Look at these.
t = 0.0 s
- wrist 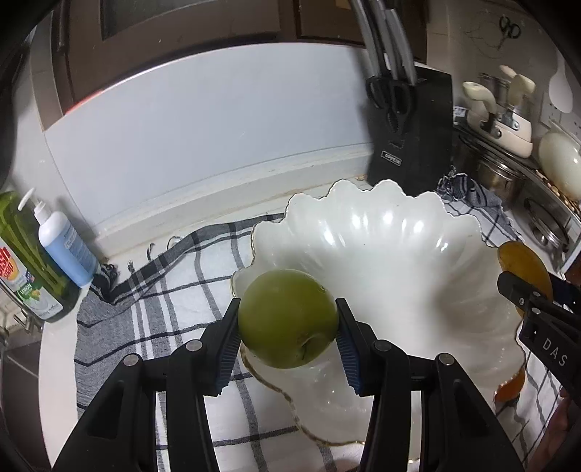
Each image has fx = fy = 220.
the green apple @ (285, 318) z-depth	8 centimeters
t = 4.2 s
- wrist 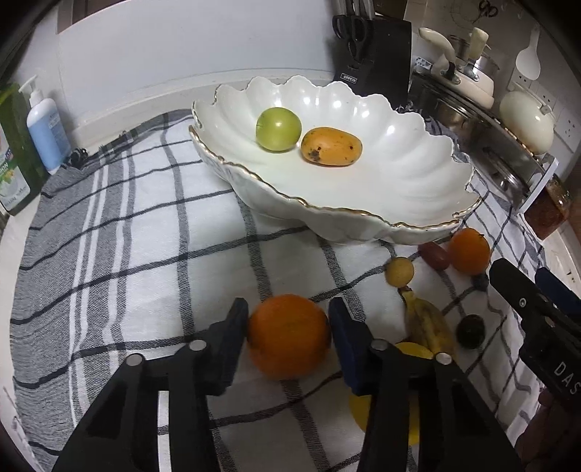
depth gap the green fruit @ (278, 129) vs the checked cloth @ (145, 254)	5 centimeters
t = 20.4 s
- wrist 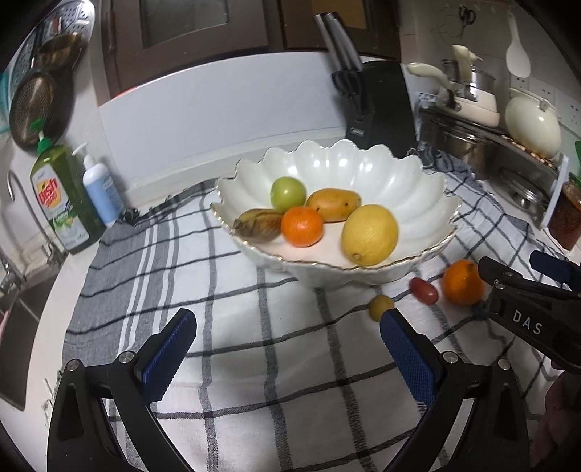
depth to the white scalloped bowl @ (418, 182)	26 centimeters
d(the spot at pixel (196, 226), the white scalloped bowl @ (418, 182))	33 centimeters
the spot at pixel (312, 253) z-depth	24 centimeters
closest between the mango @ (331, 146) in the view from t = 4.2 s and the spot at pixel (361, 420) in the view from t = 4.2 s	The spot at pixel (361, 420) in the view from t = 4.2 s
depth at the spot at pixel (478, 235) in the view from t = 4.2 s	15 centimeters
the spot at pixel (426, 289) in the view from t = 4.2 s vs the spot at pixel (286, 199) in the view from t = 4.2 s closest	The spot at pixel (286, 199) in the view from t = 4.2 s
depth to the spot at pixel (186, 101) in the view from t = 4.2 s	30 centimeters
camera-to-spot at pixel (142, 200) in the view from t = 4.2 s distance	18 centimeters
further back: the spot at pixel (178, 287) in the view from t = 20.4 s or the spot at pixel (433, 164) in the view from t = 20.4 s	The spot at pixel (433, 164) in the view from t = 20.4 s
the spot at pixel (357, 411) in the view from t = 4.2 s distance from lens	9 centimeters
